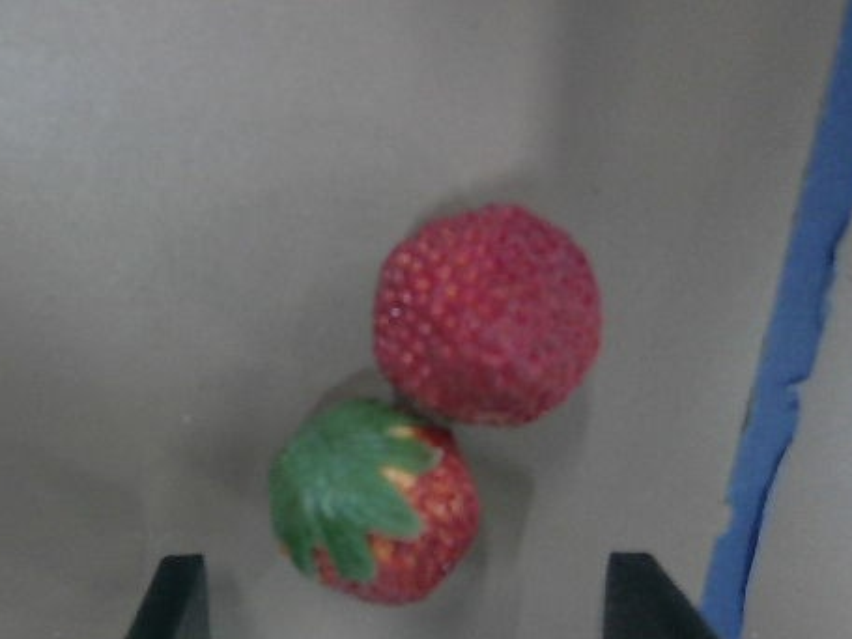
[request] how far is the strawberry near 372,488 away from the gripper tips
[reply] Right now, the strawberry near 372,488 is 4.2 centimetres from the gripper tips.
